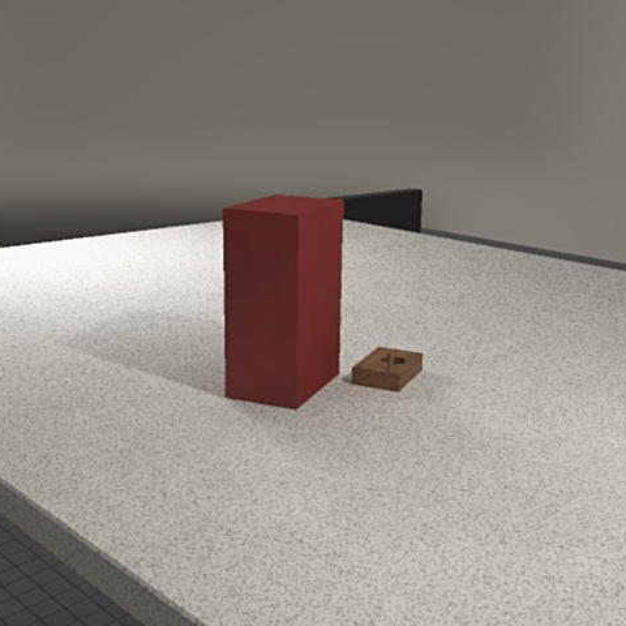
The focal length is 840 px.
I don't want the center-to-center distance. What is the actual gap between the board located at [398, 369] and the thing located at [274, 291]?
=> 2.0 cm.
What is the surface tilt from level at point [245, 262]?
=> 90 deg.
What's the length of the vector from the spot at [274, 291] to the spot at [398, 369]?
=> 15.2 cm.
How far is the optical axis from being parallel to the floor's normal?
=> 74 deg.
